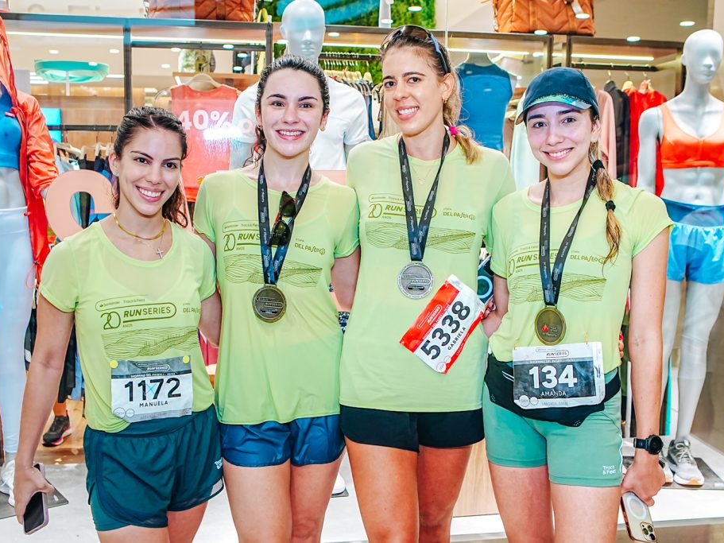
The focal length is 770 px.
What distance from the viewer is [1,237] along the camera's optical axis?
2.69m

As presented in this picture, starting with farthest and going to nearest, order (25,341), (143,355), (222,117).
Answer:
(222,117) > (25,341) > (143,355)

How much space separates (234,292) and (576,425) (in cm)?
98

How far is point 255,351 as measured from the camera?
2091mm

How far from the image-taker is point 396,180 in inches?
87.5

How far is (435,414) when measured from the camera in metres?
2.15

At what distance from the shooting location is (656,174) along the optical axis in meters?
3.38

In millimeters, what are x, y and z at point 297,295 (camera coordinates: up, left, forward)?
(-66, 178, 2118)

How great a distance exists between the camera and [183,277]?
200cm

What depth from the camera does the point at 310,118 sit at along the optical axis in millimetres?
2099

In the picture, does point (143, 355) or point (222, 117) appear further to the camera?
point (222, 117)

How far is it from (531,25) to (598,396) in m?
2.10

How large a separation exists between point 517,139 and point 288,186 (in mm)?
1495

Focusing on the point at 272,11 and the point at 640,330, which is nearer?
the point at 640,330

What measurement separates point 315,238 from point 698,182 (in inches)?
79.7

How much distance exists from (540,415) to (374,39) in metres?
1.86

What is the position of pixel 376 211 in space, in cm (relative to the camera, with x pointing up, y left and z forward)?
(17, -4, 220)

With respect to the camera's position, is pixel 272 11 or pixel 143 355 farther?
pixel 272 11

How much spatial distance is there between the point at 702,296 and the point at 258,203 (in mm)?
2391

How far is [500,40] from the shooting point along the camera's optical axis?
132 inches

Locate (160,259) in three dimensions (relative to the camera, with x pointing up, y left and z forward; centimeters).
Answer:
(3, 52, 199)

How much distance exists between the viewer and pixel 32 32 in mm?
2833

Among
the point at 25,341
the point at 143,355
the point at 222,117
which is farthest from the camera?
the point at 222,117
